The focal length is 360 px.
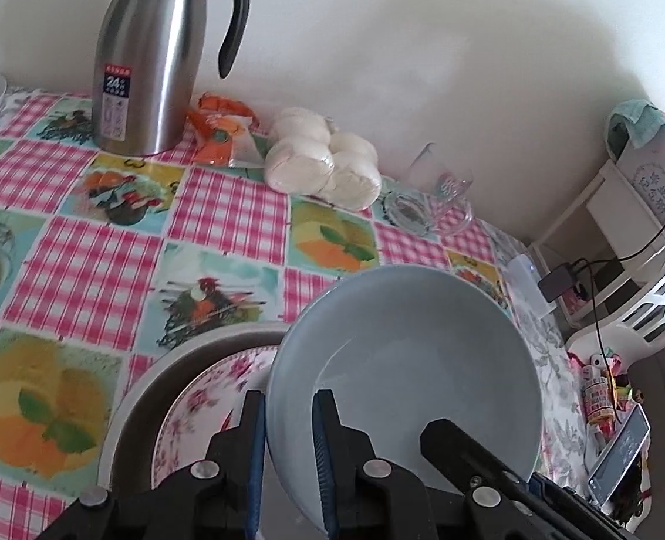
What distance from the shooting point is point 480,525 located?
0.184 ft

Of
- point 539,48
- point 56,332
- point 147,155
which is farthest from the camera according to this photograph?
point 539,48

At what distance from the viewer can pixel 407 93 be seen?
533mm

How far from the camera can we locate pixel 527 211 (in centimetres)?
72.0

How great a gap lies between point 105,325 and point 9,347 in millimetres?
90

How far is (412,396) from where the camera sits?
15.4cm

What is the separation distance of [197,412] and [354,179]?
0.33 m

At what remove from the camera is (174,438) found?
0.18 m

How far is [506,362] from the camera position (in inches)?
5.75

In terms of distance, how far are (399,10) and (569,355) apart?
63.5 cm

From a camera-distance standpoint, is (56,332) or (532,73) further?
(532,73)

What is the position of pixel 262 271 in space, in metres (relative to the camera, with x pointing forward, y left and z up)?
(0.356, 0.070, -0.001)

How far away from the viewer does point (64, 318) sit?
0.23 meters

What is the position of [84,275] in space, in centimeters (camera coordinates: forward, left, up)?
(26.5, 21.7, 0.0)

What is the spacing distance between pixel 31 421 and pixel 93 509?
0.21 metres

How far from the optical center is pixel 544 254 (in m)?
0.74

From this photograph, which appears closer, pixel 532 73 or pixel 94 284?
pixel 94 284

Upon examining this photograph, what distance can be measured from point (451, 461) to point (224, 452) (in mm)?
92

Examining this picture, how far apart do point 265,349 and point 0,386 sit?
0.21 m

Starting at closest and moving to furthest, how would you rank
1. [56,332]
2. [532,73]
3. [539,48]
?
[56,332]
[539,48]
[532,73]

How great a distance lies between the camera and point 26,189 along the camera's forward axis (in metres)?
0.28

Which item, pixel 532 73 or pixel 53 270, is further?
pixel 532 73

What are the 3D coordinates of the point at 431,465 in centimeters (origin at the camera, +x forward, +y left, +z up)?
(14.4, -4.9, -8.8)
